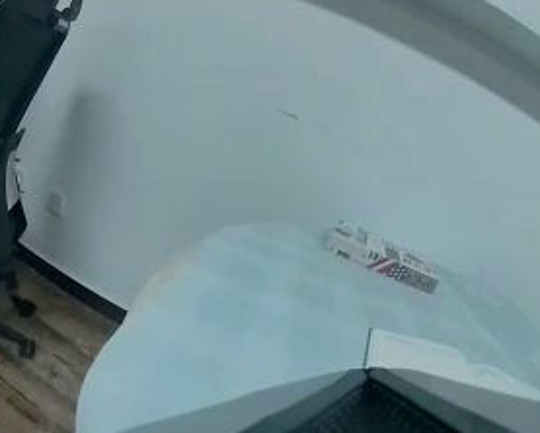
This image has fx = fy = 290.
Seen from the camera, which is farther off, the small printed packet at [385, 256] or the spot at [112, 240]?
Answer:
spot at [112, 240]
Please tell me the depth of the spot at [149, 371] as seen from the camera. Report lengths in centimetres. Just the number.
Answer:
20.5
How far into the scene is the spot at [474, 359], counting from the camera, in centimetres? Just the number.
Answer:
33.0
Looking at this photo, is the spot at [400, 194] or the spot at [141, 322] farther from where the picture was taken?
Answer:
spot at [400, 194]
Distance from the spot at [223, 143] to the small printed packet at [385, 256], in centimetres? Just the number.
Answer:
61.6
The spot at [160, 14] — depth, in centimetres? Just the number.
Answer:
91.5
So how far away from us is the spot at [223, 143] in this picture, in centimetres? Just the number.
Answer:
93.5
